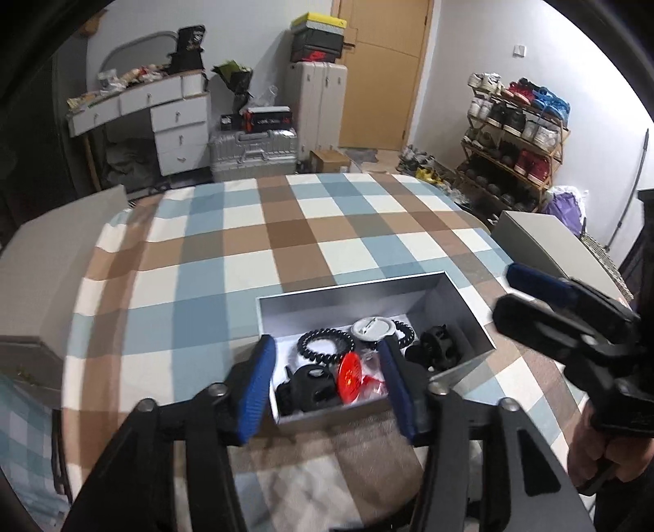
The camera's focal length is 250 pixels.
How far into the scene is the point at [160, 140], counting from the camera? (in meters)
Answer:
1.078 m.
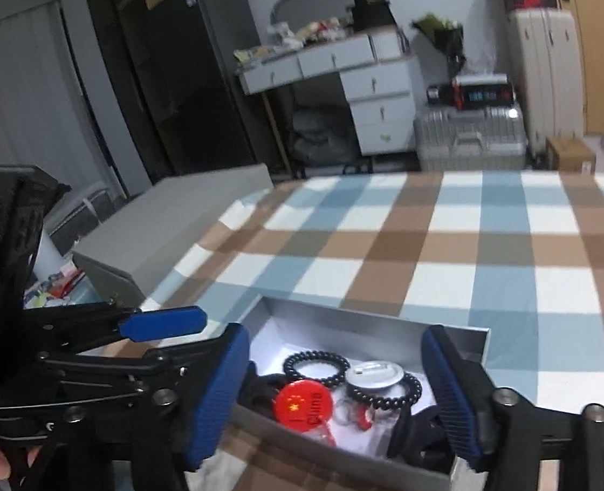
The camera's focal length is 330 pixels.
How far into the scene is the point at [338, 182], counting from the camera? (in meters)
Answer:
0.600 m.
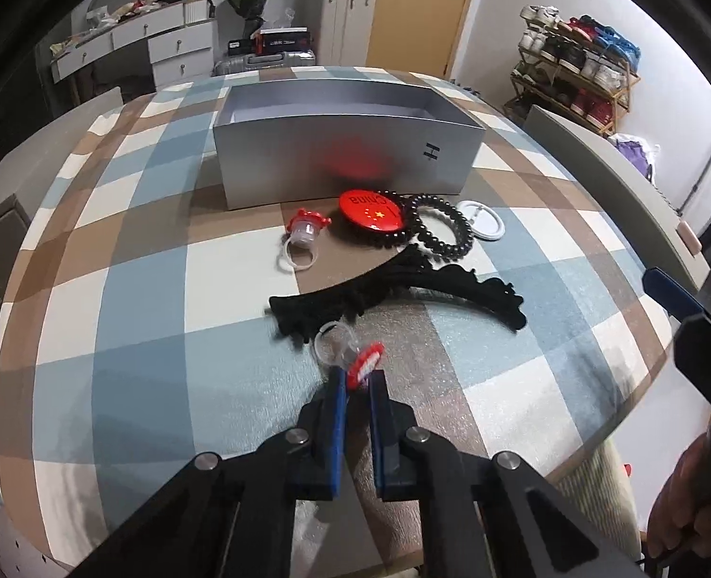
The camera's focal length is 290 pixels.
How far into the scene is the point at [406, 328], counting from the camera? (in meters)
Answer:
0.148 m.
